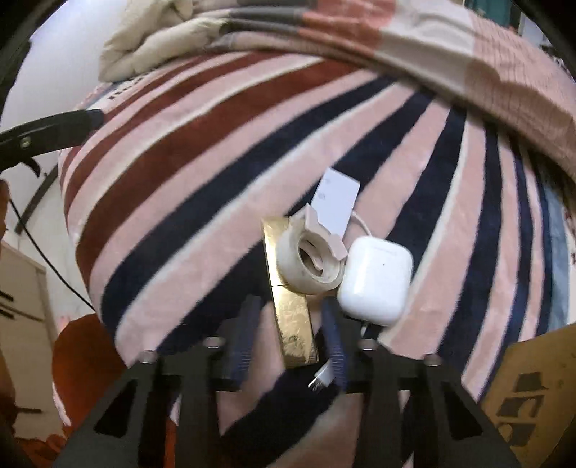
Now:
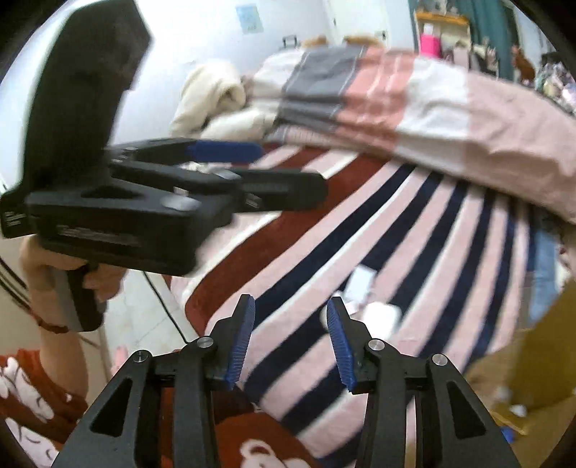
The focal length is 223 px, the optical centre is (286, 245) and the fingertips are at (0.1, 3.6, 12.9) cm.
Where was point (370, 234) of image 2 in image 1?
[345, 132]
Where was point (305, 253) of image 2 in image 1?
[236, 154]
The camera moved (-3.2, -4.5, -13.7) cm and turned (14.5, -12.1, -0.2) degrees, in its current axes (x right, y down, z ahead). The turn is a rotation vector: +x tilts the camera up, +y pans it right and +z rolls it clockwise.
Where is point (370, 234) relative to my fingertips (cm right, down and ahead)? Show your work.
In image 1: (345, 132)
Lens distortion: too large to triangulate
Estimated depth ≈ 33.8 cm
Right of the camera ≈ 13.4 cm
Down from the camera ≈ -1.7 cm
From the fingertips = (right, down, depth) - fingertips = (13.4, -1.7, 33.8) - (0.1, 3.6, 12.9) = (13.3, -5.3, 20.9) cm
Between the fingers? no
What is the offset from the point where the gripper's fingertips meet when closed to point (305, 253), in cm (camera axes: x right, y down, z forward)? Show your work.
In image 1: (236, 154)
Lens distortion: too large to triangulate
Estimated depth ≈ 34.1 cm
Right of the camera = (x - centre x) * depth / focal length = (305 - 286) * 34.1 / 223 = 2.9 cm
Down from the camera = (y - centre y) * depth / focal length = (253 - 245) * 34.1 / 223 = 1.2 cm
From the fingertips = (right, down, depth) - fingertips = (2.9, 1.2, 34.1) - (0.1, 3.6, 12.9) = (2.8, -2.4, 21.2) cm
Between the fingers? no
